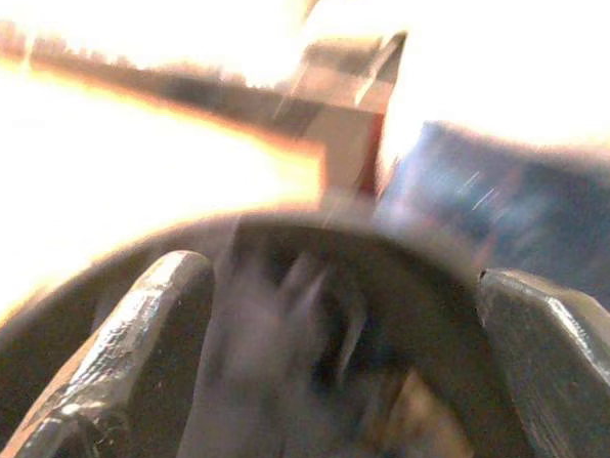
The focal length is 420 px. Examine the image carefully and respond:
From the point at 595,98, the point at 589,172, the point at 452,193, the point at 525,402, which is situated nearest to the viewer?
the point at 525,402

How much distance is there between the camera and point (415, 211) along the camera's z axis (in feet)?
1.407

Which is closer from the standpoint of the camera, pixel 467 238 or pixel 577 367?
pixel 577 367

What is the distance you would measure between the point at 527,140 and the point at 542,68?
0.056m

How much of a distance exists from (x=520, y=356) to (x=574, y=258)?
287mm

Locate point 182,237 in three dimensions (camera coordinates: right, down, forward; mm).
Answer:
(-60, 4, 205)

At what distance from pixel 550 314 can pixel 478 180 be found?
0.929 ft

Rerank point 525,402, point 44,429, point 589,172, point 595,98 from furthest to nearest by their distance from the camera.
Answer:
point 589,172 → point 595,98 → point 525,402 → point 44,429

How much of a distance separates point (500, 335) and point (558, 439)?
0.91 inches

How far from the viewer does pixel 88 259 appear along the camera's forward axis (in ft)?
0.650

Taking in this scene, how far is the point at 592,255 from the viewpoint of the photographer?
30.6 cm

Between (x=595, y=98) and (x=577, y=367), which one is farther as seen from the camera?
(x=595, y=98)

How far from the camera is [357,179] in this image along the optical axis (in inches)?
21.30

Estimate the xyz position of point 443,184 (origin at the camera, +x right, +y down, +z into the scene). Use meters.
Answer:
(0.121, -0.038, 0.361)

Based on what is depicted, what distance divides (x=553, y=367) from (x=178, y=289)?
0.068 metres

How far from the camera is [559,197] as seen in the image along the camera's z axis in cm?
29.4

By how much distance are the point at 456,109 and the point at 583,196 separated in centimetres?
10.6

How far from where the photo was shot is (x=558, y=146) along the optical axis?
26.5 centimetres

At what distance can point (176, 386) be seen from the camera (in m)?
0.074

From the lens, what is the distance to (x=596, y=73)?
0.218 metres

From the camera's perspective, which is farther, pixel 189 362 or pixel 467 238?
pixel 467 238

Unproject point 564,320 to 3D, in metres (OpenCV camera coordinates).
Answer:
(0.044, 0.015, 0.069)

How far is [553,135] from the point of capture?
26.2cm
